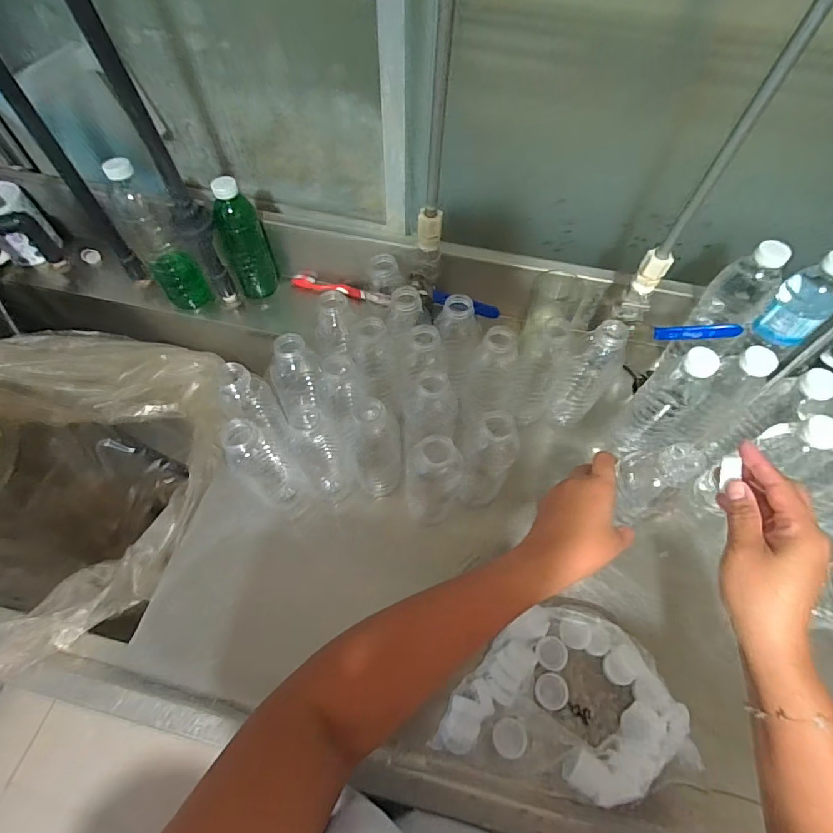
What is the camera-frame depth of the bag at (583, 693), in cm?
44.6
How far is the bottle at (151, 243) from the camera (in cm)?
64.6
